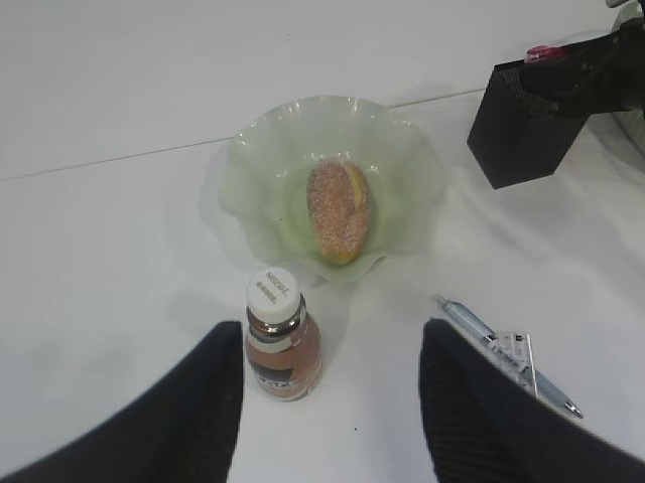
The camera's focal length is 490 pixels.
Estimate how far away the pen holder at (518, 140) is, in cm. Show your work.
Real size ≈ 10.5 cm
Opposite edges: (482, 101), (557, 166)
Size in the image = √((557 - 482)² + (166 - 101)²) = 99 px
Distance from the camera = focal length · real size / size in the image = 490 · 10.5 / 99 = 52.0 cm
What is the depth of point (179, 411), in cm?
8.0
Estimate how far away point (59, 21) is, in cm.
69.4
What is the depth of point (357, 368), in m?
0.43
